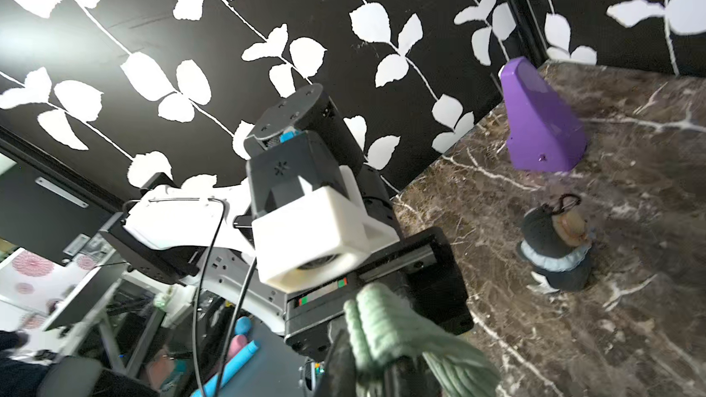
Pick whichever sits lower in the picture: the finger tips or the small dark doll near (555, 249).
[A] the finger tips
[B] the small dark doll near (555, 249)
A
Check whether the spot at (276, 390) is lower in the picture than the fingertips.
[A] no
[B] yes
B
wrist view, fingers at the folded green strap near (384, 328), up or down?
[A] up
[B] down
A
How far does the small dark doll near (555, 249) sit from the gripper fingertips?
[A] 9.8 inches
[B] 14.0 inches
B
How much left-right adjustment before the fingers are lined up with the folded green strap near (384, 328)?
0.2 inches right
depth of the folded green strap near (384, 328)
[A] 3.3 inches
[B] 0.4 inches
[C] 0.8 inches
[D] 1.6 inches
A
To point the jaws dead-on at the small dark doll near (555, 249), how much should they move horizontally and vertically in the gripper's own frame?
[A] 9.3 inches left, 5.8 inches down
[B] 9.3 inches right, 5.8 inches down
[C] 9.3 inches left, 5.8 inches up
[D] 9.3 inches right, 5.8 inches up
B
